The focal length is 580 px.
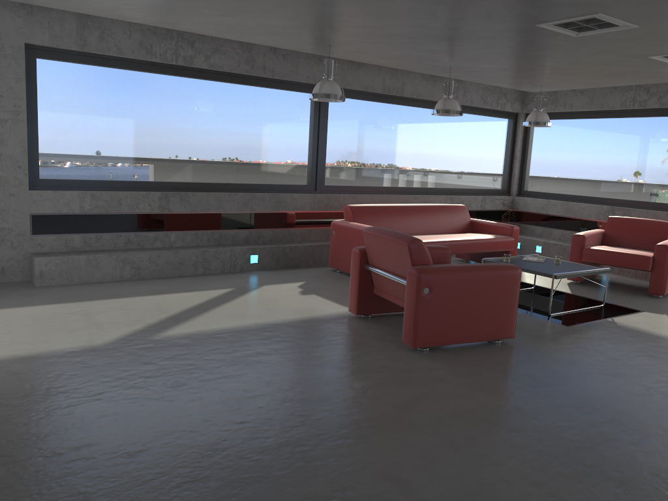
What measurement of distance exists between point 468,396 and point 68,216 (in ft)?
15.7

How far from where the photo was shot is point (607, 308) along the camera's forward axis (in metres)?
6.38

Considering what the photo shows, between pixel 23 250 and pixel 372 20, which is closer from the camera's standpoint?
pixel 372 20

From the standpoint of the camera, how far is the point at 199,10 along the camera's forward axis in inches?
193

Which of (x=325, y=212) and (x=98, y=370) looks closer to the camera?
(x=98, y=370)

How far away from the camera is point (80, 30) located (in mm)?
6129

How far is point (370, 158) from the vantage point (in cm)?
877

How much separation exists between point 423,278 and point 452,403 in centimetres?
110

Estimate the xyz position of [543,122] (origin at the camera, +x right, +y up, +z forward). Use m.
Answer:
(2.91, 1.78, 8.02)

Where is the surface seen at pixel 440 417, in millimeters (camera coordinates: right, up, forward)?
(625, -982, 3409)

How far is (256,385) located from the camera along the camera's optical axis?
3722mm

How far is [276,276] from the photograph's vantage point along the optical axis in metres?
7.14

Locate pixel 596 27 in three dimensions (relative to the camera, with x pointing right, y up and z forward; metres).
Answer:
(2.16, 1.83, 4.76)

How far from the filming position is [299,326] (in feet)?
16.7

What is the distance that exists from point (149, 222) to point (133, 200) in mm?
320

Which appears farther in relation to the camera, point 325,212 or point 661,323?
point 325,212

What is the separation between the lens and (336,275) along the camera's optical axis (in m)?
7.38

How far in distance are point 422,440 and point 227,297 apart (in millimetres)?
3283

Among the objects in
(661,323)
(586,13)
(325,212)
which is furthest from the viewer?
(325,212)

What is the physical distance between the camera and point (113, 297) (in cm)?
572

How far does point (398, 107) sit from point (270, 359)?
5781 millimetres

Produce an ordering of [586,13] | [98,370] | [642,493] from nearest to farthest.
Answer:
[642,493] < [98,370] < [586,13]

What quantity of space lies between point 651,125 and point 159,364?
26.4ft
